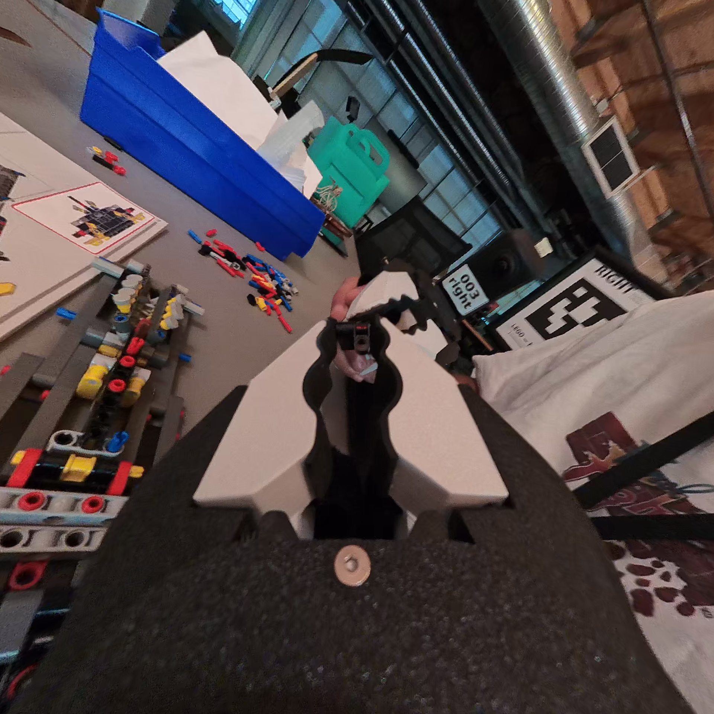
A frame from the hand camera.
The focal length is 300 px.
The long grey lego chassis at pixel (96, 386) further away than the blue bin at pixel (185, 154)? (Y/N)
N
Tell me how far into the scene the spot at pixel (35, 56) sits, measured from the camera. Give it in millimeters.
349 mm or so.
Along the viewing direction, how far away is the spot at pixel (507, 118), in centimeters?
Around 449.1 cm.
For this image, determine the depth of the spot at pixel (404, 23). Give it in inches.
Depth: 178.0 in.
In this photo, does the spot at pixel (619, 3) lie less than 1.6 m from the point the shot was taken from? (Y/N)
N
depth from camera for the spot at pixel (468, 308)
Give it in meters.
Roughly 0.278 m from the viewpoint.
